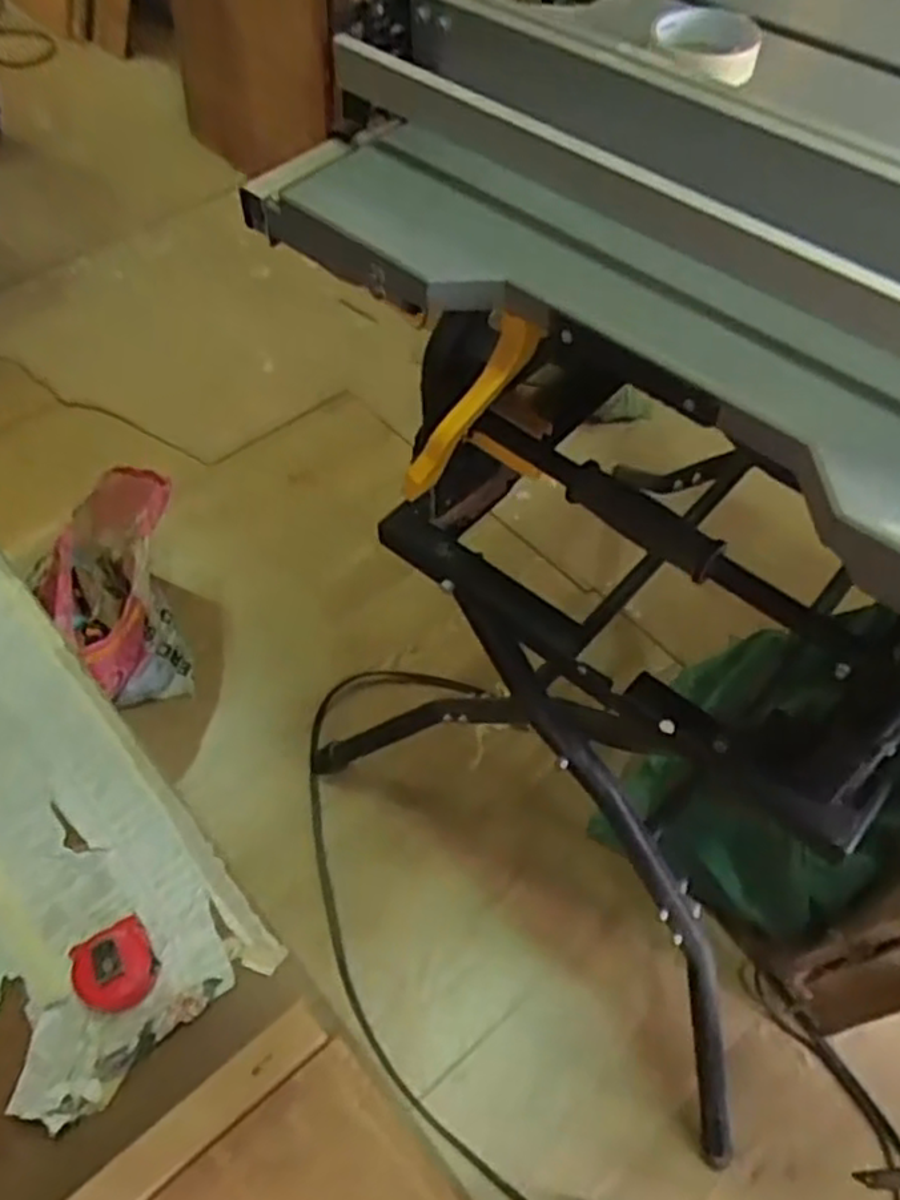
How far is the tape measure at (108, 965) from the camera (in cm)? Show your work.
Opposite edges: (75, 993), (153, 948)
True size ~ 7.4 cm
Size in pixels = sqrt((153 - 75)**2 + (993 - 948)**2) = 90 px
Focal length ~ 890 px
Distance = focal length * true size / size in pixels = 890 * 7.4 / 90 = 73.2 cm
